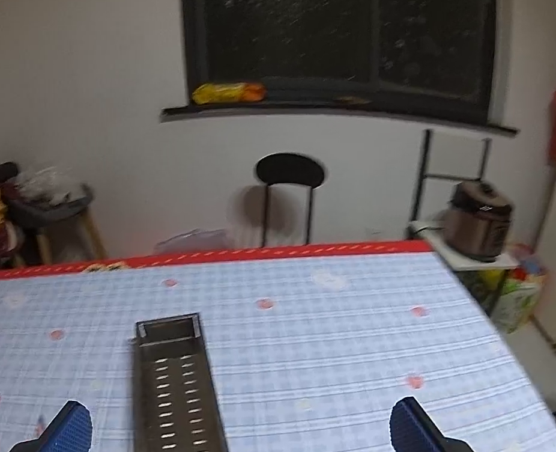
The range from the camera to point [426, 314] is 58 centimeters.
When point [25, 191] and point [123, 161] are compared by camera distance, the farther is point [123, 161].
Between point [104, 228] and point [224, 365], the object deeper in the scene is point [104, 228].
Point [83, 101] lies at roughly 120 centimeters from the camera.
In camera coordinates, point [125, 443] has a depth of 35 centimeters.
